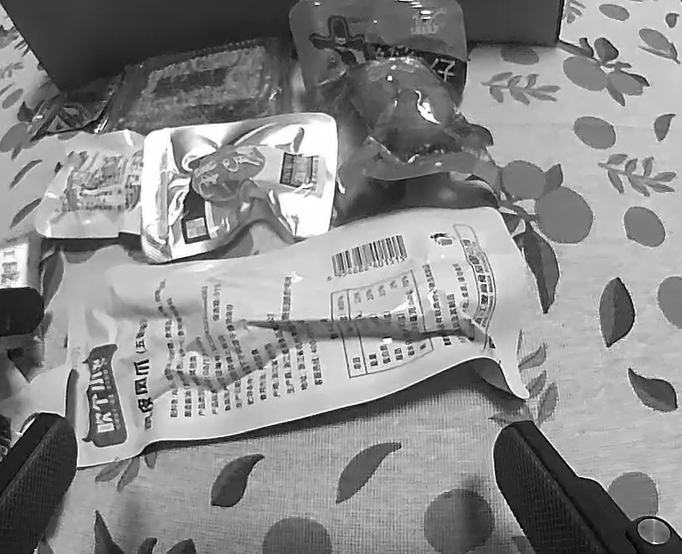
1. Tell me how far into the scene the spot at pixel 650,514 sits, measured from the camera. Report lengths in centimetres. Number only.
12.4
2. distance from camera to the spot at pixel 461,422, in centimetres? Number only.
15.0
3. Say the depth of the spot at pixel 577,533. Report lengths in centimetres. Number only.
7.4
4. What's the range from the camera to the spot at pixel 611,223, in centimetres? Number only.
17.8
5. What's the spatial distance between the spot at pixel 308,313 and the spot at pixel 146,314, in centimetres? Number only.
6.1
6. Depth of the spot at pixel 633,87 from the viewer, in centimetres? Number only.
21.4
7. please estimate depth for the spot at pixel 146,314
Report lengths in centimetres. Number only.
17.0
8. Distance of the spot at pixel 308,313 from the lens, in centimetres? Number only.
15.7
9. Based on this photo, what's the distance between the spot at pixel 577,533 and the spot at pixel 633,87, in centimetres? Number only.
22.7
